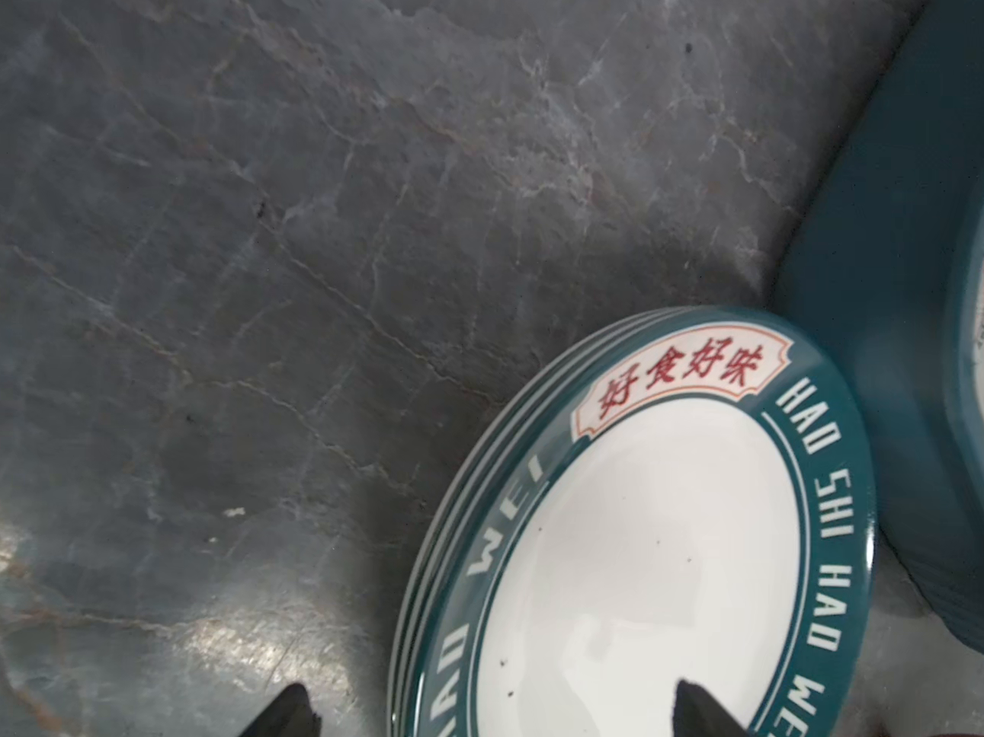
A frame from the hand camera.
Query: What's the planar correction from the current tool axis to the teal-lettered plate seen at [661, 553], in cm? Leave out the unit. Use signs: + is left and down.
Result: [-5.9, 3.3]
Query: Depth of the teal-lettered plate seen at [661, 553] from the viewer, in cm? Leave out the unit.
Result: 17.7
